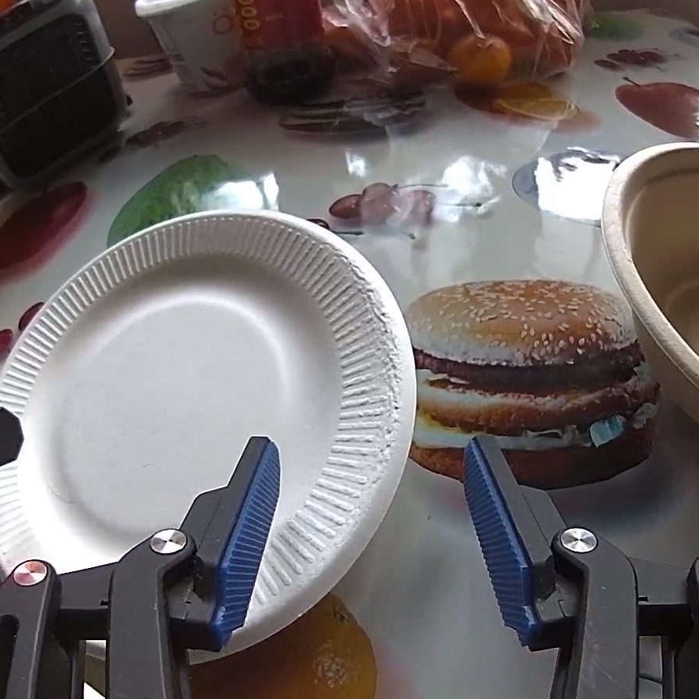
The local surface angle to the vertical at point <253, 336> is 84 deg.
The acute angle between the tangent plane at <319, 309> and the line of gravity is 62 deg.
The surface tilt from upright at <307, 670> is 90 deg.
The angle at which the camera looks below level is 54 deg.
